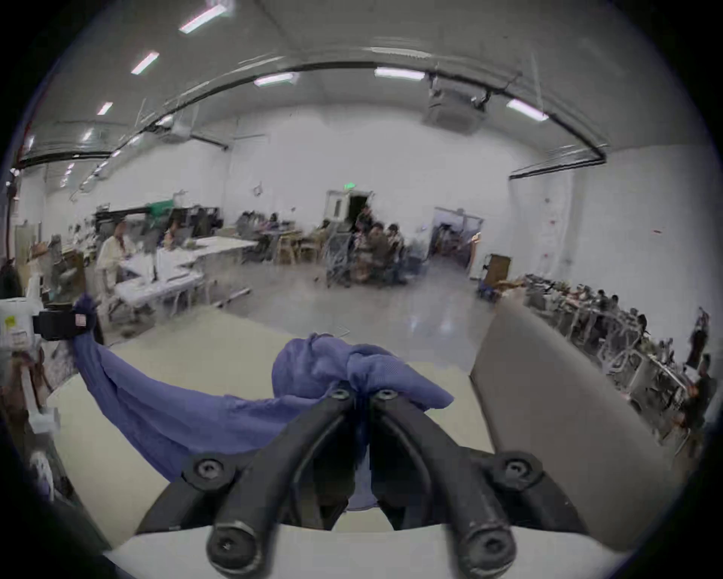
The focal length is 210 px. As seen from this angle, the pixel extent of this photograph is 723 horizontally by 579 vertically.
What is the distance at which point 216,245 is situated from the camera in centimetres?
237.6

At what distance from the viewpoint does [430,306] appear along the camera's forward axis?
3812mm

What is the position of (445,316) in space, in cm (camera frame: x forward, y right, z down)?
(349.7, 145.5, 46.1)

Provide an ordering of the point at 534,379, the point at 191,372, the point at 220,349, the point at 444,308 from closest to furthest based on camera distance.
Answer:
1. the point at 534,379
2. the point at 191,372
3. the point at 220,349
4. the point at 444,308

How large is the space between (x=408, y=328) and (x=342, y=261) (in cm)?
165.8

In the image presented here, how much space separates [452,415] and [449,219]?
657.5 centimetres

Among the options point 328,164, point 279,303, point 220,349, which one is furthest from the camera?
point 328,164

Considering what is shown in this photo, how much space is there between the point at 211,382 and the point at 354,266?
3611 mm

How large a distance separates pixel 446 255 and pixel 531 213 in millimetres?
3587

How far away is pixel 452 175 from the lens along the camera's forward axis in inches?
227.50

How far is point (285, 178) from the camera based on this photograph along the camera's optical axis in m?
6.495

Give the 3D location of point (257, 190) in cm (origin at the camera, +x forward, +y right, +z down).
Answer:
(671.8, -382.6, -361.8)

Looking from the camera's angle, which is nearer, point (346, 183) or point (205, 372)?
point (205, 372)

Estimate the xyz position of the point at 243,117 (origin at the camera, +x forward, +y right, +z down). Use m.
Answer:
(5.839, -4.743, -6.914)

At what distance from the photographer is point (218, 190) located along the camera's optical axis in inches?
269.92

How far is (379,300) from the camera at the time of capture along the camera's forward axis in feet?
12.169

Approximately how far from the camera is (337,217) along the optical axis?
6.724 metres

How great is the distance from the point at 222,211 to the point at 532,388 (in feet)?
31.786

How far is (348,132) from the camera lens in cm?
578.1

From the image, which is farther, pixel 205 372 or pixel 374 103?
pixel 374 103

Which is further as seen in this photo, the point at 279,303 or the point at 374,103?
the point at 374,103

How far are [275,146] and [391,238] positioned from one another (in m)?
5.827

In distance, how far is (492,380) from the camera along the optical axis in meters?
0.846
